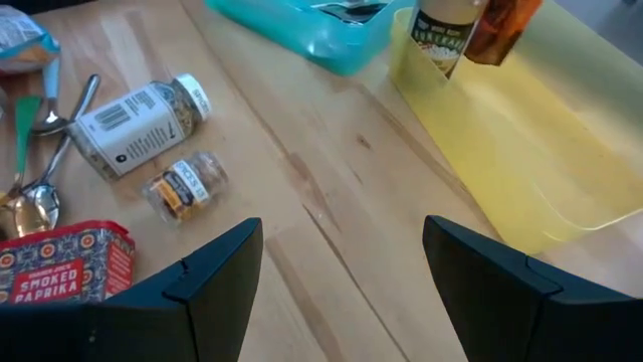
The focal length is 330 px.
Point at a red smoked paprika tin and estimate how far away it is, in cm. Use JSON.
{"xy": [67, 262], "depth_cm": 19.3}
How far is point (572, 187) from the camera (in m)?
0.296
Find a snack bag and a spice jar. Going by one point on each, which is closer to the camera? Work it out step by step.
Snack bag: pixel (30, 48), depth ≈ 30.4 cm
Spice jar: pixel (182, 189), depth ≈ 23.3 cm
Compare the depths: 23.3 < 30.4
Answer: spice jar
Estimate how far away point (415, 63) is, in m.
0.303
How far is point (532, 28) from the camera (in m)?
0.373
